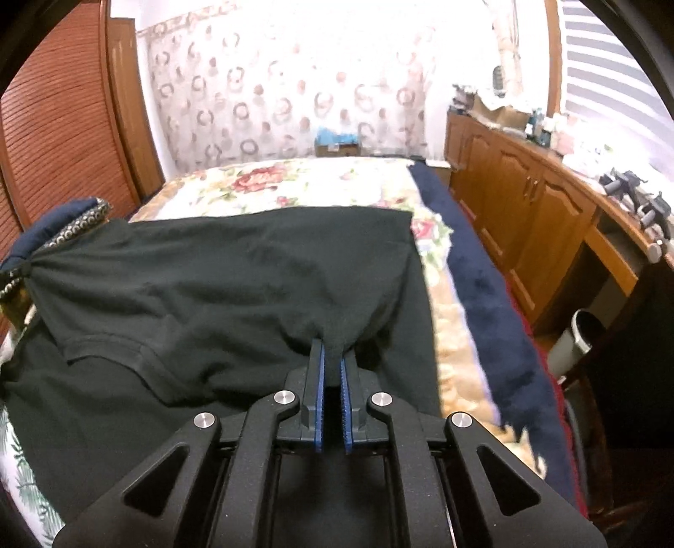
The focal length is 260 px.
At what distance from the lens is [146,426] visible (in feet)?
0.357

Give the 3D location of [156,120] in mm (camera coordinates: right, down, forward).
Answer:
(-1484, -1358, 1542)

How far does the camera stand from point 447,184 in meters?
1.812

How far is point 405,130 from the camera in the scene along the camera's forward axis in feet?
5.512

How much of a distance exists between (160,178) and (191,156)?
1.169ft

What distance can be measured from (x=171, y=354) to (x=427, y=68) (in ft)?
7.013

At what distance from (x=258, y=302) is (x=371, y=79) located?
195.3 cm

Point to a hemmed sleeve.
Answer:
(109, 350)

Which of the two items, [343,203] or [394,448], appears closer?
[394,448]

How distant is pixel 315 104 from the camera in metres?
1.600

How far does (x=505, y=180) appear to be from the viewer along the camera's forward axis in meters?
1.053

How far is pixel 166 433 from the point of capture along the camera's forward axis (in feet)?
0.361

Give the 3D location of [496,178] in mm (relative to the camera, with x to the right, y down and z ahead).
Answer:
(920, -555, 1144)

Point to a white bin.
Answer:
(577, 337)

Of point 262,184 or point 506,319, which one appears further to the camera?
point 262,184

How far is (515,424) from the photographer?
0.298m

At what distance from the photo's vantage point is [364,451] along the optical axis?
62 millimetres

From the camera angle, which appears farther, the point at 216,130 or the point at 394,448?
the point at 216,130

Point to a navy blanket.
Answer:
[484, 286]

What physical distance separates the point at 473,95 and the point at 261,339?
1.833 m
